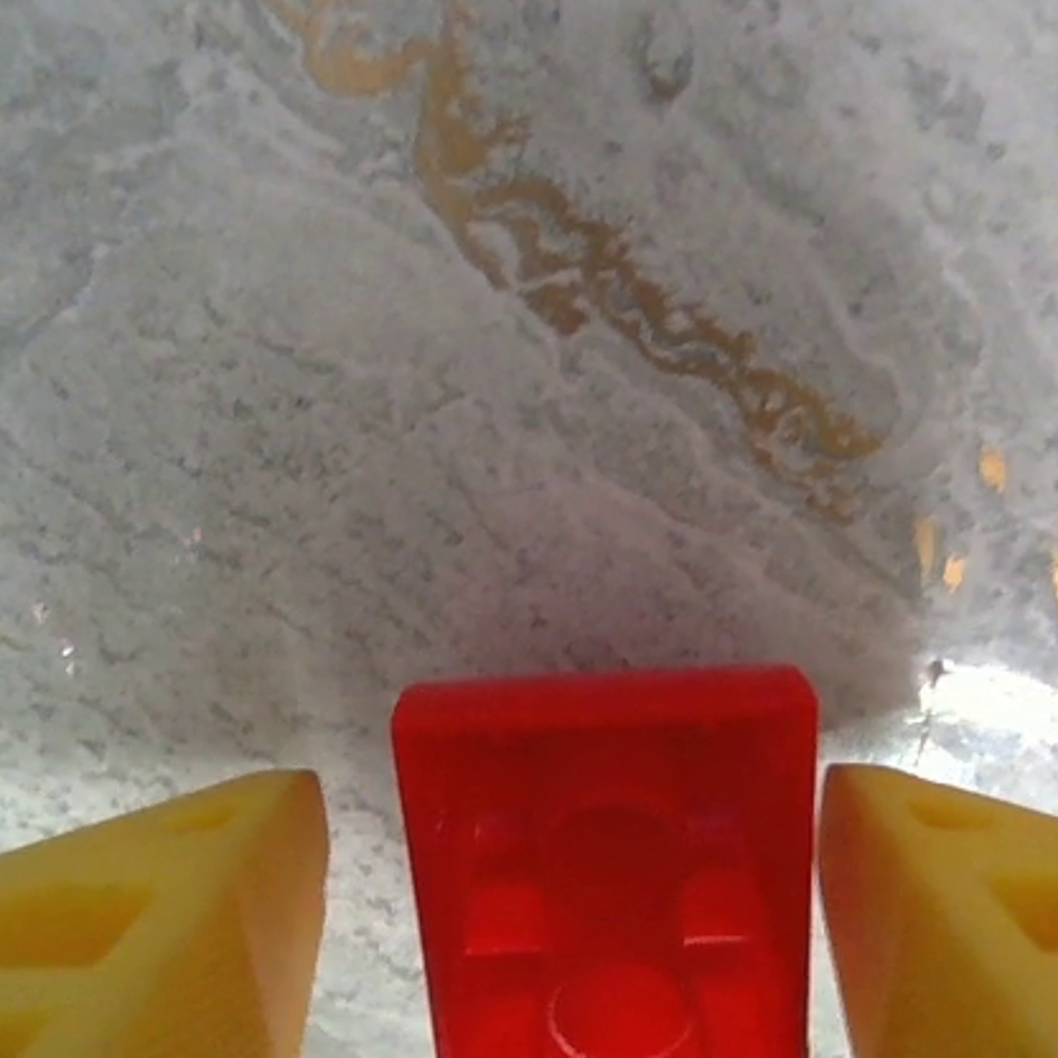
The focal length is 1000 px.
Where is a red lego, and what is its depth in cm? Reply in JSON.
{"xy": [611, 827], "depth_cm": 8.0}
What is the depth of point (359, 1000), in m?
0.112
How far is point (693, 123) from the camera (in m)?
0.083
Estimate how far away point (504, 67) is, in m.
0.081
